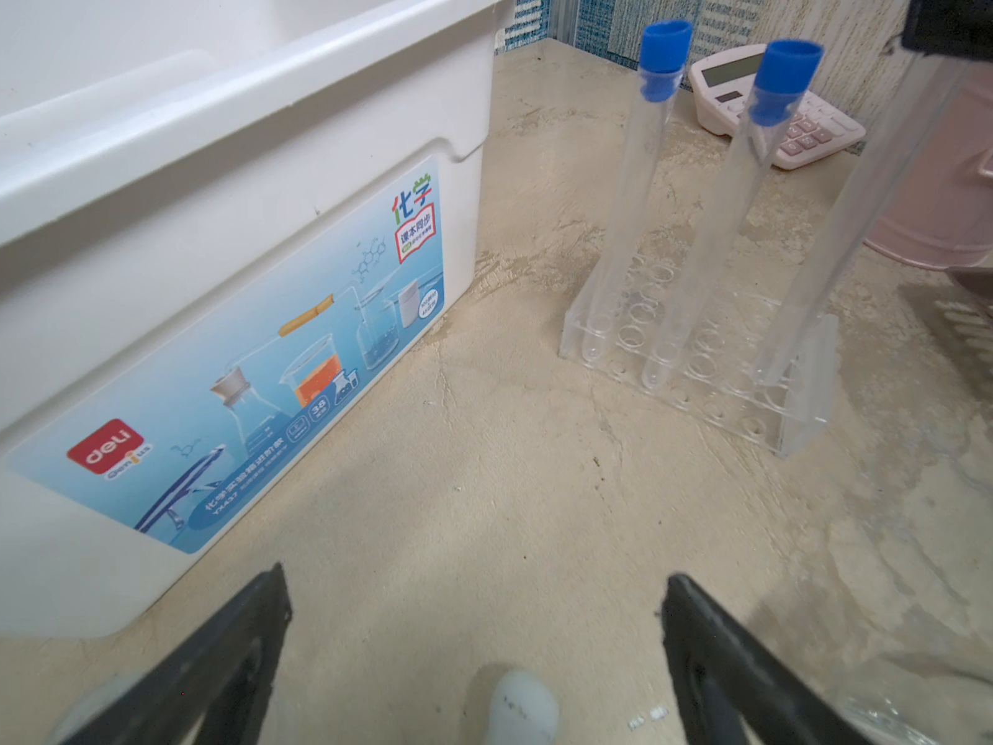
With 12 o'clock as straight ahead, which is closer to the direction of the blue lid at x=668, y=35 for a viewer in front of the camera looking back at it: 3 o'clock or 9 o'clock? Return JSON.

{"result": "9 o'clock"}

After mirroring the image top-to-bottom, is the white plastic bin at x=156, y=159 on the left or right side? Return JSON.

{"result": "left"}

